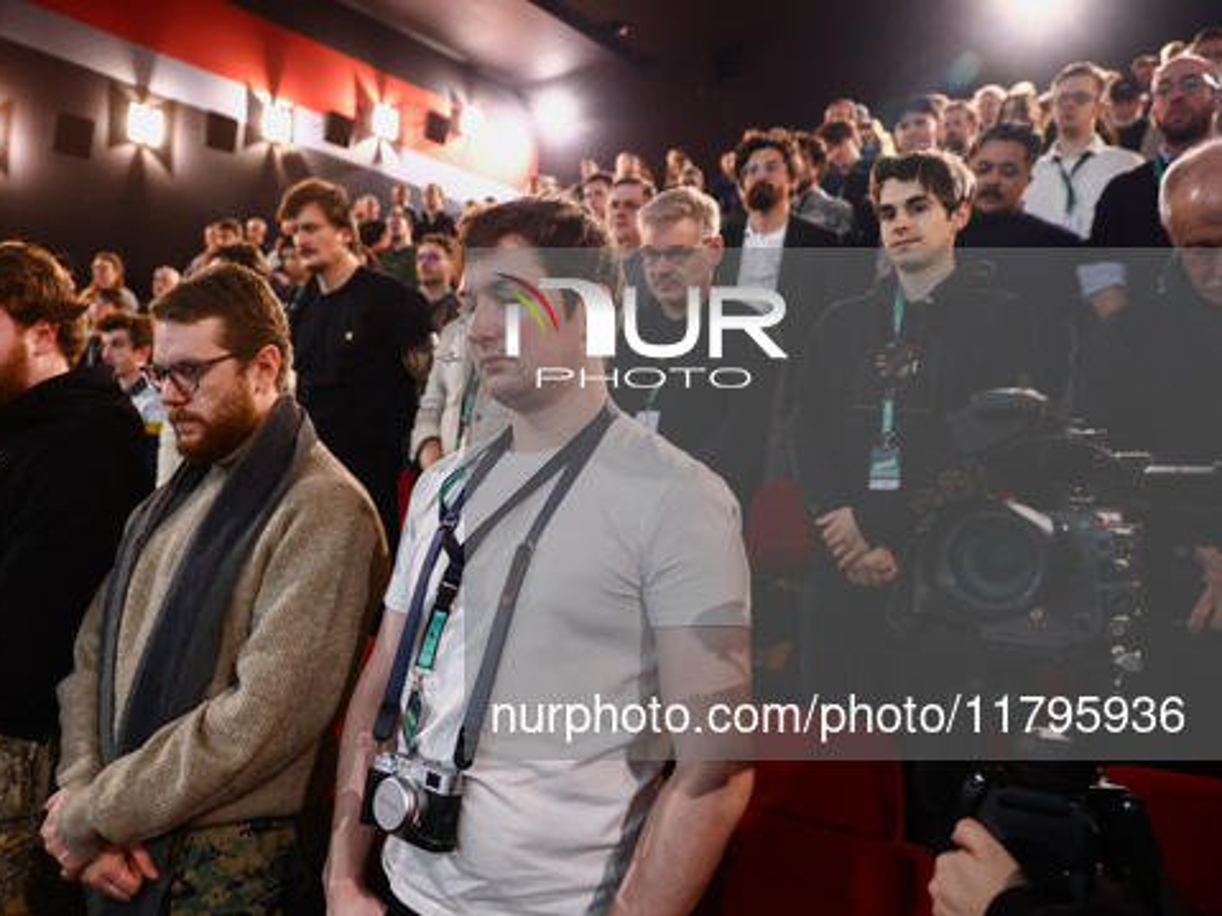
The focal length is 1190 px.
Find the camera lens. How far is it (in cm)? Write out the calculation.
Position in the image: (993, 562)
Edges: (960, 608), (1031, 514)
Apparent span = sqrt((1031 - 960)^2 + (608 - 514)^2) = 118 px
Real span ≈ 10.8 cm
Depth = focal length * real span / apparent span = 1190 * 10.8 / 118 = 108.9 cm
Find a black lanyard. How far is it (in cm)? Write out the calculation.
Position in the image: (455, 577)
Edges: (383, 741), (608, 404)
Apparent span = sqrt((608 - 383)^2 + (741 - 404)^2) = 405 px
Real span ≈ 44.9 cm
Depth = focal length * real span / apparent span = 1190 * 44.9 / 405 = 131.9 cm
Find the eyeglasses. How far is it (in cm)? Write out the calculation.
Position in the image: (182, 373)
Edges: (146, 381), (233, 358)
Apparent span = sqrt((233 - 146)^2 + (381 - 358)^2) = 90 px
Real span ≈ 12.9 cm
Depth = focal length * real span / apparent span = 1190 * 12.9 / 90 = 170.6 cm
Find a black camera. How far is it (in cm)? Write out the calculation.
Position in the image: (1029, 572)
Edges: (914, 565), (1139, 585)
Apparent span = sqrt((1139 - 914)^2 + (585 - 565)^2) = 226 px
Real span ≈ 20.3 cm
Depth = focal length * real span / apparent span = 1190 * 20.3 / 226 = 106.9 cm
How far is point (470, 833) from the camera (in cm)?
124.1
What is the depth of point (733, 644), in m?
1.184
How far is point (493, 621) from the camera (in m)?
1.264
